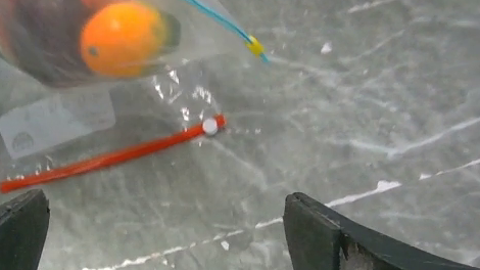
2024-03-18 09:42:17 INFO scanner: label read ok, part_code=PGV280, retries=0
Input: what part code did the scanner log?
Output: PGV280
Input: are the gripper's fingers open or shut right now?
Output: they're open
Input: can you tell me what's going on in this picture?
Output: a gripper's dark fingers are over a grey marble-look surface, with a thin red strip and a see-through bag holding something orange nearby.
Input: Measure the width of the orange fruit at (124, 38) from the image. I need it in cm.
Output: 6.9 centimeters
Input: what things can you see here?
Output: a clear bag with something round and orange in it, a blue string with a yellow bit, a thin red stick-like thing with a small white spot, and two dark gripper fingers on a grey marbled surface.
